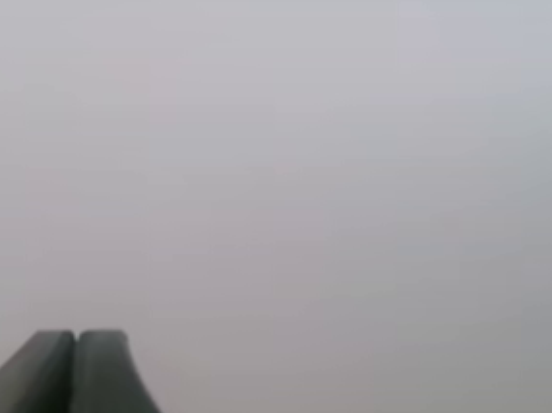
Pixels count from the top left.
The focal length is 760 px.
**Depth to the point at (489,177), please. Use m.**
around 0.604 m

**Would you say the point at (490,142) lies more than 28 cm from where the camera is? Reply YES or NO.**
YES

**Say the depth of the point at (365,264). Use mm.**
around 597 mm

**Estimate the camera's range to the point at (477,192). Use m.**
around 0.604 m

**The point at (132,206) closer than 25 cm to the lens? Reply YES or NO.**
NO

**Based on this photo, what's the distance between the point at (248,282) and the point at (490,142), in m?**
around 0.214 m

